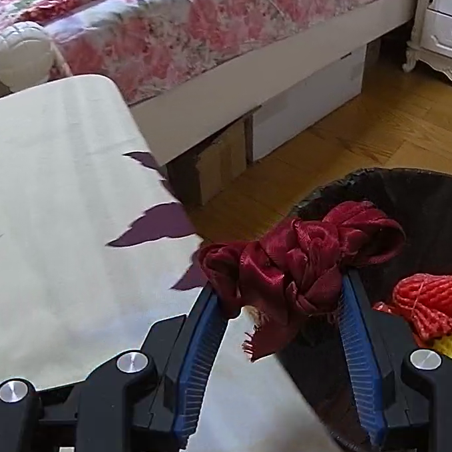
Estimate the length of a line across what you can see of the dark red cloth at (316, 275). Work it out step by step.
True span: about 3.0 cm
Opposite edges: (286, 219), (335, 311)
Span in the image = sqrt((335 - 286)^2 + (311 - 219)^2) = 104 px
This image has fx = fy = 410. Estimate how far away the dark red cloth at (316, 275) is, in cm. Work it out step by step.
Distance from the camera = focal length * true span / span in the image = 410 * 3.0 / 104 = 11.8 cm
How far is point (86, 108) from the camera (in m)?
0.30
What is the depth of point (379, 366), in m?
0.07
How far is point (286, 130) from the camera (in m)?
1.31
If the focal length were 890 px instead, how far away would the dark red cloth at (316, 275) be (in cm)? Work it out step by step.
Distance from the camera = focal length * true span / span in the image = 890 * 3.0 / 104 = 25.7 cm
